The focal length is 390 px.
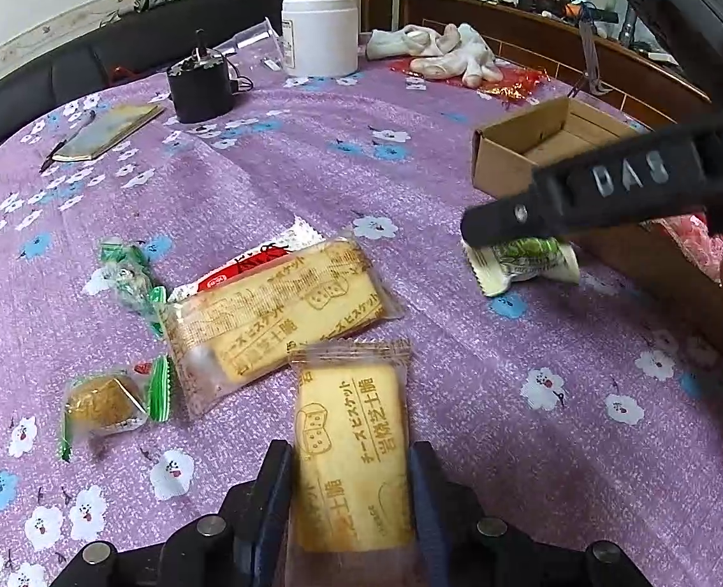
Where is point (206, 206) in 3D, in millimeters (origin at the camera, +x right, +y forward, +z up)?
(-90, 216, 53)

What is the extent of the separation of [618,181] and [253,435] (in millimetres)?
135

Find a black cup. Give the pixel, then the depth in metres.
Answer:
(201, 84), 0.299 metres

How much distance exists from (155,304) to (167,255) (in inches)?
1.97

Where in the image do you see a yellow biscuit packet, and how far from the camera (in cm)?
[350,452], 11.1 cm

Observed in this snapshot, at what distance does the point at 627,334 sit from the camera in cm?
16.2

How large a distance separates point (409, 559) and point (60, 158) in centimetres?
43.7

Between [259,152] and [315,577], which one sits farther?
[259,152]

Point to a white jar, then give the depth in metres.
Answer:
(319, 30), 0.354 metres

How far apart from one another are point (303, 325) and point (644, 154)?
122 mm

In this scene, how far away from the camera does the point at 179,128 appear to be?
0.313 meters

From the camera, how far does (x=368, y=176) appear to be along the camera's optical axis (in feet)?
0.781

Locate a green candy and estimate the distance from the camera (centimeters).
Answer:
(128, 283), 15.4 centimeters

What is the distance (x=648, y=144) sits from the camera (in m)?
0.067

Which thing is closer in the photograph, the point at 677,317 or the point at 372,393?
the point at 372,393

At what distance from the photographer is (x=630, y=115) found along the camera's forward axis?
2.420 feet

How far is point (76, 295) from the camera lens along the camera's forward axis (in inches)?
6.69

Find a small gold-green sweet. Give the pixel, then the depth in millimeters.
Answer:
(106, 403), 112 millimeters

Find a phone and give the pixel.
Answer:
[109, 129]

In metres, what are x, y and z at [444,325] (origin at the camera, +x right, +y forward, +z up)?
(0.035, 0.162, -0.013)

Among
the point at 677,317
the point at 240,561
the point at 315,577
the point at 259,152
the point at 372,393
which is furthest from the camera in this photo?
the point at 259,152

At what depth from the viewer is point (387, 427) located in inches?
4.63

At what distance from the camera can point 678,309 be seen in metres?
0.173
